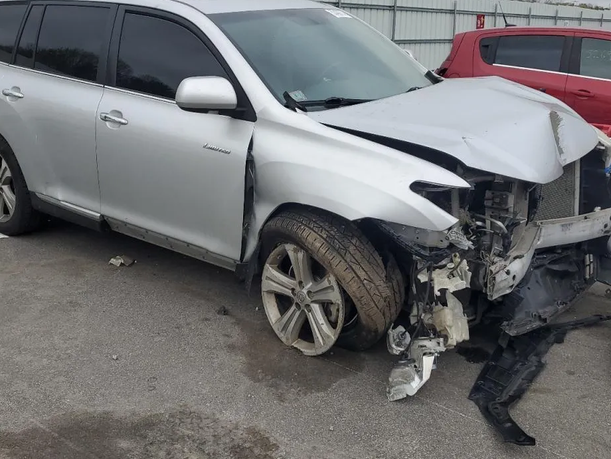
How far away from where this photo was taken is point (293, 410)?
333 cm

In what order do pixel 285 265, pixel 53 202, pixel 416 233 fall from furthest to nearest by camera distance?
1. pixel 53 202
2. pixel 285 265
3. pixel 416 233

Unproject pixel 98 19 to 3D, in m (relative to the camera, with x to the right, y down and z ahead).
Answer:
(-1.38, -1.40, 4.53)

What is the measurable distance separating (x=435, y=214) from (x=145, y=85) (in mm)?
2084

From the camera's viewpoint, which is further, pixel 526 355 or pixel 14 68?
pixel 14 68

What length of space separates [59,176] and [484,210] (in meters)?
2.91

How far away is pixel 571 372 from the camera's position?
371cm

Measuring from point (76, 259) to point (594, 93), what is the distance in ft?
18.0

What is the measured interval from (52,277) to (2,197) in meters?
1.08

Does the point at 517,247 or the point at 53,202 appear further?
the point at 53,202

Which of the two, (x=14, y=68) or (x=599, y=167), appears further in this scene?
(x=14, y=68)

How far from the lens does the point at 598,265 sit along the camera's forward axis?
4222 mm

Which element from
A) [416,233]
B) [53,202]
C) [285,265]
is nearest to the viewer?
[416,233]

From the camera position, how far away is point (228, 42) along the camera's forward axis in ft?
12.7

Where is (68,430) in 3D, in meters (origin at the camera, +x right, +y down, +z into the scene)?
(-1.07, 0.90, 3.16)

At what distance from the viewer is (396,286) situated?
3490 mm

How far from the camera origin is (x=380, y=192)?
10.5ft

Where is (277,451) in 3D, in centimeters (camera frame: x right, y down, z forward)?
(-12, 95, 303)

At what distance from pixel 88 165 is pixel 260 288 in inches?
54.6

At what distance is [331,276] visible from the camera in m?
3.52

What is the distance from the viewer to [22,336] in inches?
159

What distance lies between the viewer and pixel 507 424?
317cm

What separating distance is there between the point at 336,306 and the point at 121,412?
1.17m
